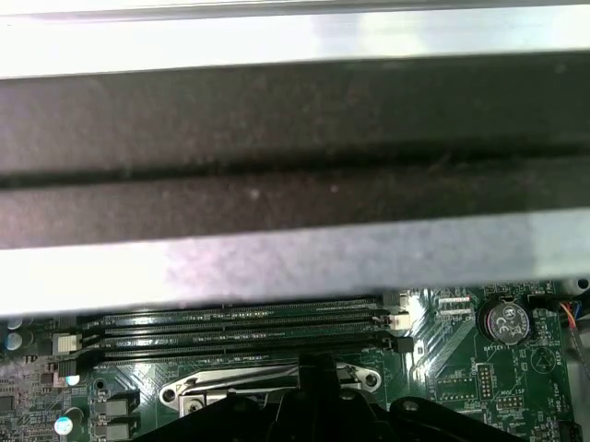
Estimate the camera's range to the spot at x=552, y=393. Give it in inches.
6.8 inches.

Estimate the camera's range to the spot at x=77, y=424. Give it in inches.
6.4 inches.

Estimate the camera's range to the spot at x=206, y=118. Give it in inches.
1.1 inches.

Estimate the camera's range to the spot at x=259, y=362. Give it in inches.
6.7 inches.

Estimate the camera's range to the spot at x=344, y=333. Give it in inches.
6.8 inches.

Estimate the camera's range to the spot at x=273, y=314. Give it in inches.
6.8 inches.

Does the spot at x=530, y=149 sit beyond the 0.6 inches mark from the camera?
Yes.

